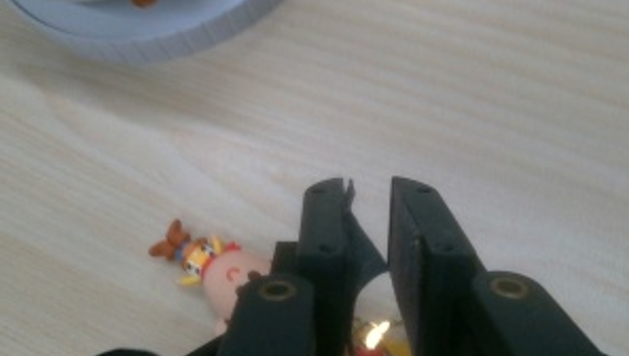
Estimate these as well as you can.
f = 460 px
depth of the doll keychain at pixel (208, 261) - 6.2 inches
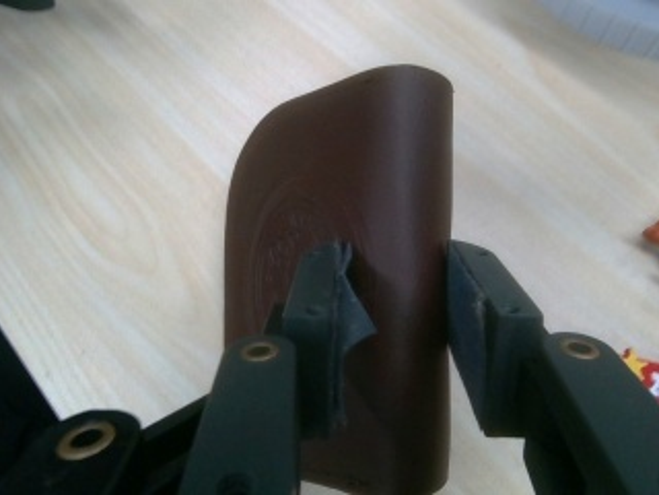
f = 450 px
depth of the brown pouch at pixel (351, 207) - 4.0 inches
